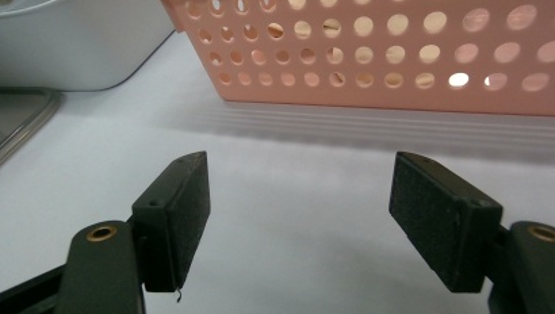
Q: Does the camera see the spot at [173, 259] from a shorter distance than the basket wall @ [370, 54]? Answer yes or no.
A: yes
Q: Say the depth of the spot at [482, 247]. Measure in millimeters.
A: 66 mm
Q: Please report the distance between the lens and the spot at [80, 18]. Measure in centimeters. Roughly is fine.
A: 22 cm
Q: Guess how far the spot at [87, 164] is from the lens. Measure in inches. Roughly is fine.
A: 8 in
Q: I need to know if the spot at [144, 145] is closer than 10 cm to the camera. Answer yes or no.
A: no
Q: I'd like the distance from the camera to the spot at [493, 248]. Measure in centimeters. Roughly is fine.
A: 6 cm
